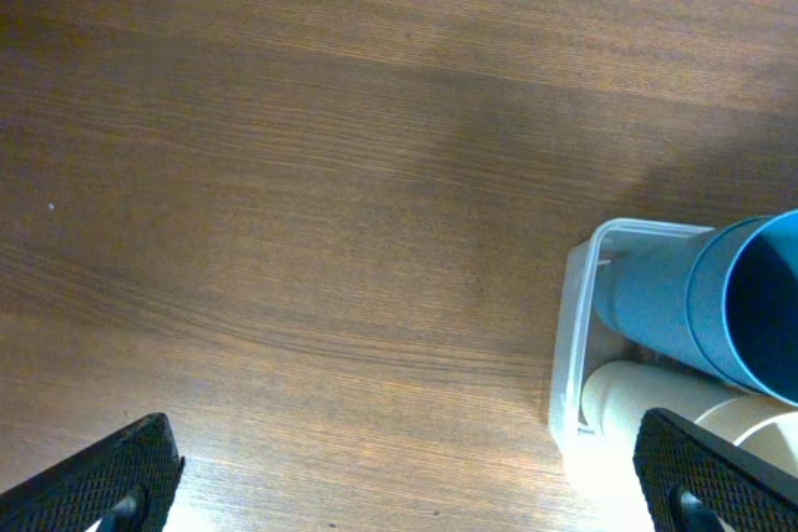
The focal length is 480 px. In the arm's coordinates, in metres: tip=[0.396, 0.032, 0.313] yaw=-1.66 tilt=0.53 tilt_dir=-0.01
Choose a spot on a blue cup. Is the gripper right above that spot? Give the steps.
Blue cup: pixel (751, 300)
Where the gripper would land: (426, 334)
Offset right in the picture ≈ 0.204 m
Offset up in the picture ≈ 0.031 m
Picture right, in the arm's axes = (cos(yaw), sin(yaw)) = (cos(-1.66), sin(-1.66)) = (-0.089, -0.996)
Picture up, in the arm's axes = (-sin(yaw), cos(yaw)) = (0.996, -0.089)
Move = offset right * picture right + offset up * picture up = 0.204 * (-0.089, -0.996) + 0.031 * (0.996, -0.089) = (0.013, -0.206) m
Goal = tip + move = (0.396, 0.032) + (0.013, -0.206) = (0.409, -0.174) m
Distance to move = sqrt(0.013^2 + (-0.206)^2) = 0.206 m
Lined up (within 0.02 m)? 0.206 >= 0.02, so no
